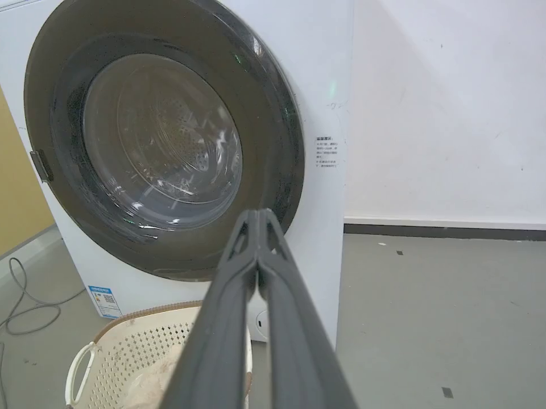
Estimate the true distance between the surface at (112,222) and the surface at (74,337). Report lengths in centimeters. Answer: 41.9 cm
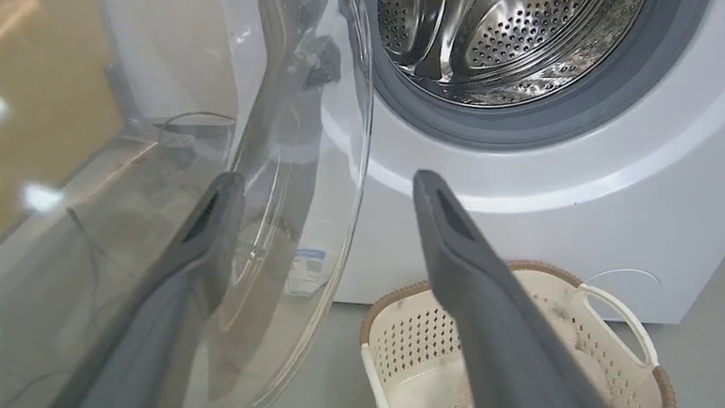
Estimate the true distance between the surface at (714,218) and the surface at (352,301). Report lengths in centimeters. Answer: 48.2 cm
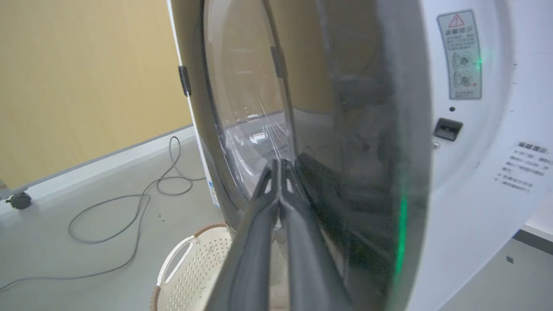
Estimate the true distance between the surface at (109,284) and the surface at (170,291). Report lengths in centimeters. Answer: 27.0 cm
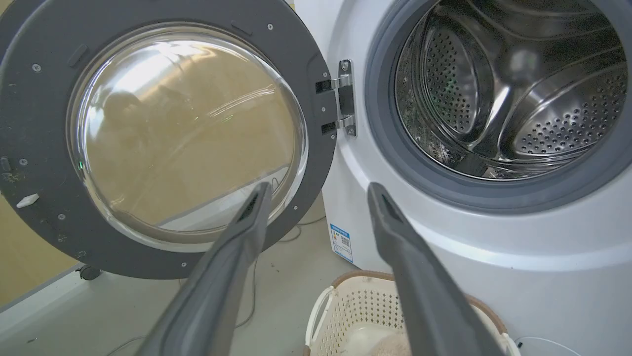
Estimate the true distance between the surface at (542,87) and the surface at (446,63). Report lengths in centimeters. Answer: 22.6 cm
